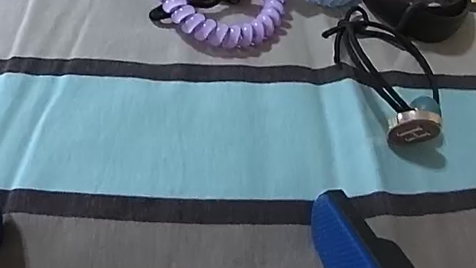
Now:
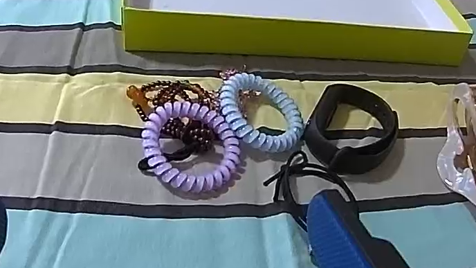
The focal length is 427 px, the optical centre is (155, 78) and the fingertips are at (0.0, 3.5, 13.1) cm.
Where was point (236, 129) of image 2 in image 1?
out of view
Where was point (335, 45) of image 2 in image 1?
out of view
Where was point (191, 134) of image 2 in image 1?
out of view
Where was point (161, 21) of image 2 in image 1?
out of view
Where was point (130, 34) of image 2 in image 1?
out of view
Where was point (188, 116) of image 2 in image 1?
out of view
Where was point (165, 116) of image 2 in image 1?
out of view
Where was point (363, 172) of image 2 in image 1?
[436, 41]
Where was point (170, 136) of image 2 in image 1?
out of view
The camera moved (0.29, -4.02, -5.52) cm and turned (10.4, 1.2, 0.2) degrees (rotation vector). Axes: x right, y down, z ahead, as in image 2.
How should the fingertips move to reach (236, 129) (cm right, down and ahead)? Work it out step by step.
Same point in image 1: out of view, so can't triangulate
Depth by eye ≈ 22.5 cm
Right of the camera = (x - centre x) * depth / focal length = (236 - 155) * 22.5 / 427 = 4.3 cm
Down from the camera = (y - centre y) * depth / focal length = (129 - 78) * 22.5 / 427 = 2.7 cm
Offset = (right, down, depth) - fingertips = (4.3, 2.7, 22.5) - (0.0, 3.5, 13.1) = (4.3, -0.8, 9.4) cm
Between the fingers? no
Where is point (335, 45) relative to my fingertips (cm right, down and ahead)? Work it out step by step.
Same point in image 1: out of view, so can't triangulate
Depth by eye ≈ 28.6 cm
Right of the camera ≈ 12.9 cm
Down from the camera ≈ -2.4 cm
Offset = (right, down, depth) - fingertips = (12.9, -2.4, 28.6) - (0.0, 3.5, 13.1) = (12.9, -5.9, 15.5) cm
Between the fingers? no
